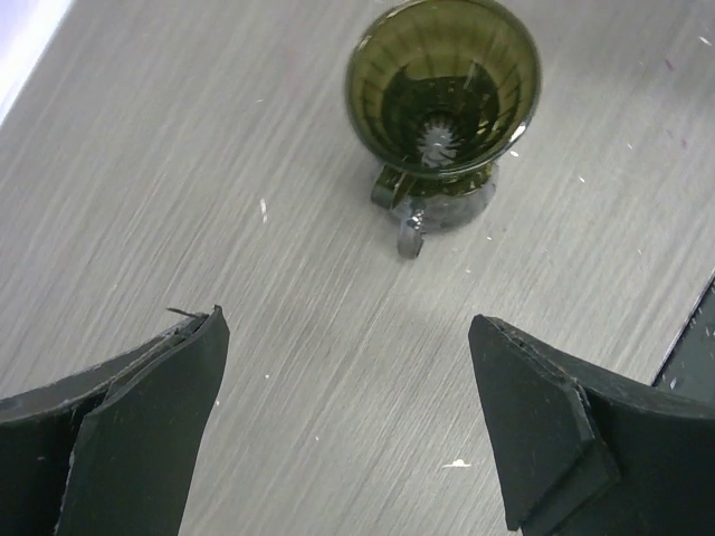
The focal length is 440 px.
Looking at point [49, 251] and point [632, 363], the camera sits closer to point [632, 363].
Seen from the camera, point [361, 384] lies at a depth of 0.395 meters.
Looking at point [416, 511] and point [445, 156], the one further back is point [416, 511].
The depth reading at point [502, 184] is 0.393 meters.
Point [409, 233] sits 0.327 meters from the camera.
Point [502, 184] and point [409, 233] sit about 0.123 meters from each other.
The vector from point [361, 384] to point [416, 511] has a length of 0.118 meters.
